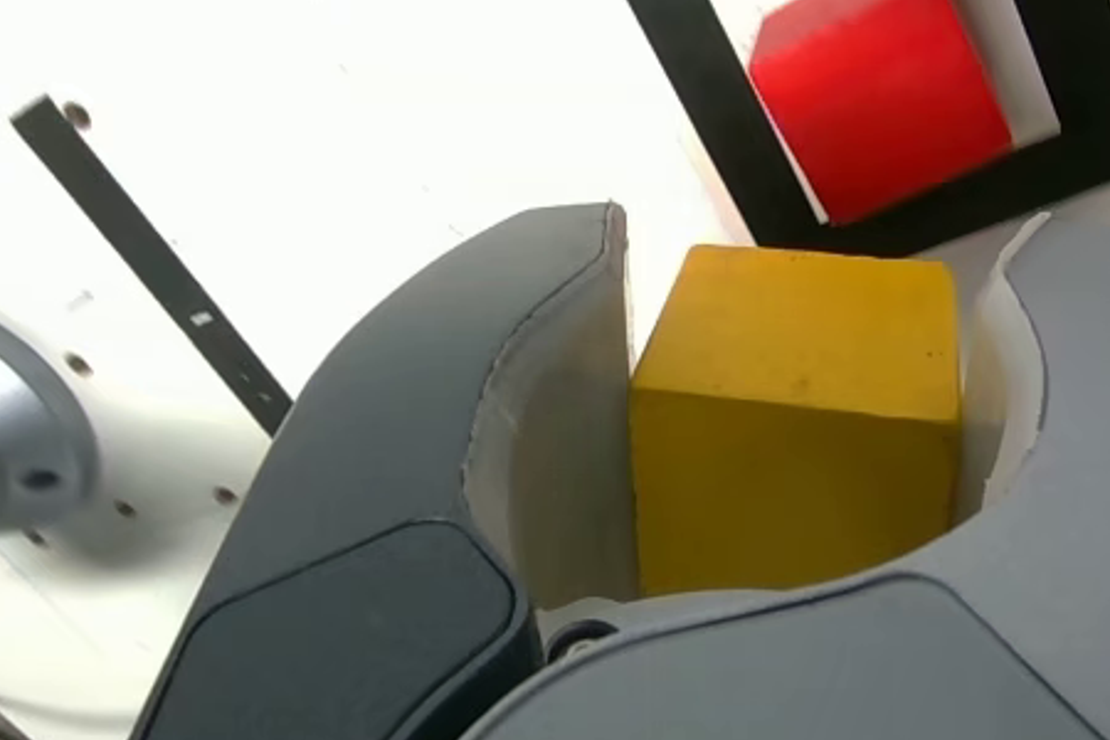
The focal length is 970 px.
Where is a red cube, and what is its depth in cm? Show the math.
Location: (869, 80)
Endpoints: (778, 126), (967, 41)
Span in pixels = √((967 − 778)² + (126 − 41)²) = 207 px
Physical span ≈ 3.9 cm
Depth = focal length × physical span ÷ span in pixels = 970 × 3.9 ÷ 207 = 18.3 cm
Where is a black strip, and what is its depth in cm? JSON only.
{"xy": [43, 127], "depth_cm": 29.2}
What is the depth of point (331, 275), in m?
0.296
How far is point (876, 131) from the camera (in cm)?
19.5
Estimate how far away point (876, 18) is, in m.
0.185
